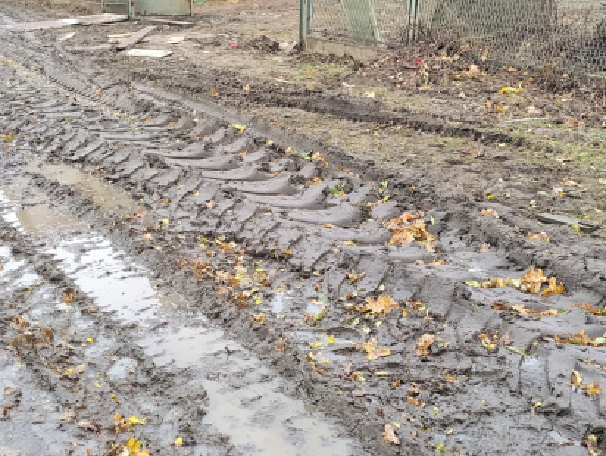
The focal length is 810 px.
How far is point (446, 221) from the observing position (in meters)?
5.48

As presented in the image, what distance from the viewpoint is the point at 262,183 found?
6.41 metres

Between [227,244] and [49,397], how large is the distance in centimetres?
190

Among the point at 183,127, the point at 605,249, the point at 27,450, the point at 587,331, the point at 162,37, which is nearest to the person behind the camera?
the point at 27,450

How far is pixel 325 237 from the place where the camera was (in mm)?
5350

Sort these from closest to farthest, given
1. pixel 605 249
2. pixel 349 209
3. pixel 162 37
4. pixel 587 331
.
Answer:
pixel 587 331 < pixel 605 249 < pixel 349 209 < pixel 162 37

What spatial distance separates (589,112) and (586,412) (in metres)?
5.24

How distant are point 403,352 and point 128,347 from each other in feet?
4.68

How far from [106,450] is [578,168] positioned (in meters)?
4.58

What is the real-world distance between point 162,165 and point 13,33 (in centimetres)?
935

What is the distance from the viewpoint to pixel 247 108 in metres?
8.52

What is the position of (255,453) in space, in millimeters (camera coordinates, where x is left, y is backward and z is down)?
(198, -3404, 942)

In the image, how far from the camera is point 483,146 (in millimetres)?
7157

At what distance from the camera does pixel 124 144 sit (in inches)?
296

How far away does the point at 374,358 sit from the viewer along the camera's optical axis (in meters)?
4.04

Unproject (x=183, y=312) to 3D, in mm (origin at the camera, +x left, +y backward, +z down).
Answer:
(679, -4620, 479)

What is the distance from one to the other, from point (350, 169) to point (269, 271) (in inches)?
69.7

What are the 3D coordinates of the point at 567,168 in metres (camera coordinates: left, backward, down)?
(-2.15, -6.49, -0.49)

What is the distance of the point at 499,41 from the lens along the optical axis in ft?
31.6

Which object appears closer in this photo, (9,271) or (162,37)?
(9,271)

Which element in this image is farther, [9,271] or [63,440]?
[9,271]

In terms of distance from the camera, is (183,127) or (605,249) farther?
(183,127)

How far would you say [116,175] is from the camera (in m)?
6.87
